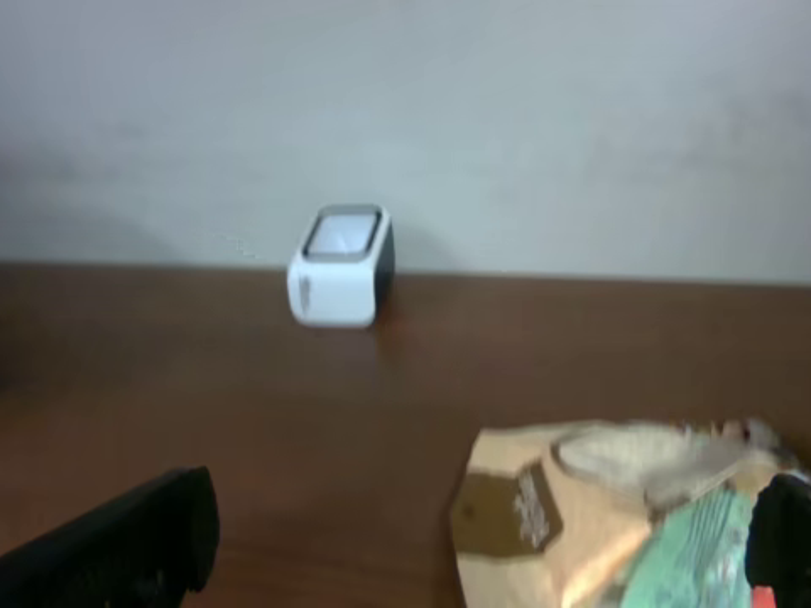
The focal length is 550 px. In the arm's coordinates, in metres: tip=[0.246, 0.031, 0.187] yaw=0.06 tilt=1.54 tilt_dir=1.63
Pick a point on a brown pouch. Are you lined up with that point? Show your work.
Brown pouch: pixel (565, 517)
Spot straight below the gripper: below the picture
Gap right in the picture ≈ 0.038 m
Gap up in the picture ≈ 0.141 m
Picture right, in the arm's axes = (cos(yaw), sin(yaw)) = (cos(0.06), sin(0.06)) = (0.998, 0.060)
Picture up, in the arm's axes = (-sin(yaw), cos(yaw)) = (-0.060, 0.998)
Move = gap right · picture right + gap up · picture up = 0.038 · (0.998, 0.060) + 0.141 · (-0.060, 0.998) = (0.029, 0.143) m
Goal = tip + move = (0.246, 0.031) + (0.029, 0.143) = (0.275, 0.174) m
Distance to move = √(0.029² + 0.143²) = 0.146 m
Lined up (within 0.02 m)? 0.146 ≥ 0.02, so no
